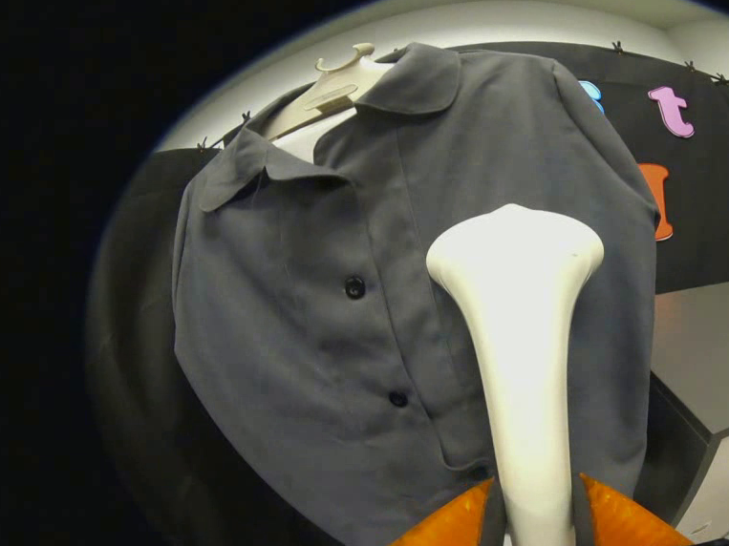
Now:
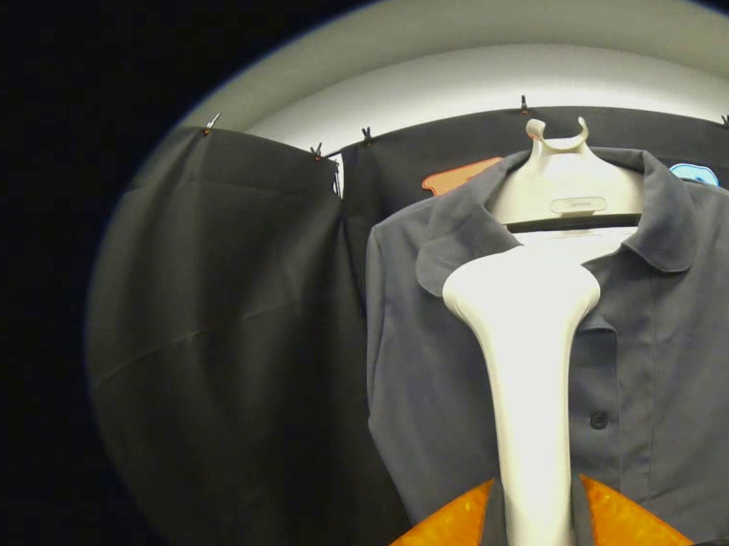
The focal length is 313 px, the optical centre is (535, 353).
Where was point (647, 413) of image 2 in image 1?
[412, 275]
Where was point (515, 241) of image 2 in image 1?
[267, 144]
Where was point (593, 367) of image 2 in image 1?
[334, 232]
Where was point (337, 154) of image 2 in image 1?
[220, 141]
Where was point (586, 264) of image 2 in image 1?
[325, 137]
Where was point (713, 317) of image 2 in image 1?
[487, 150]
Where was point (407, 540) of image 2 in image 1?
on the gripper
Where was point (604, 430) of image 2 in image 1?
[361, 304]
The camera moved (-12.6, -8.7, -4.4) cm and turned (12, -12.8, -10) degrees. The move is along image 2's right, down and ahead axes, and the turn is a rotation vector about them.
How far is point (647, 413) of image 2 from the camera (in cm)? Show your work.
Match in image 1: (412, 275)
Lens distortion: too large to triangulate
Depth ≈ 25.6 cm
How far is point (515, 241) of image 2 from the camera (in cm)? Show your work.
Match in image 1: (267, 144)
Lens distortion: too large to triangulate
Depth ≈ 22.6 cm
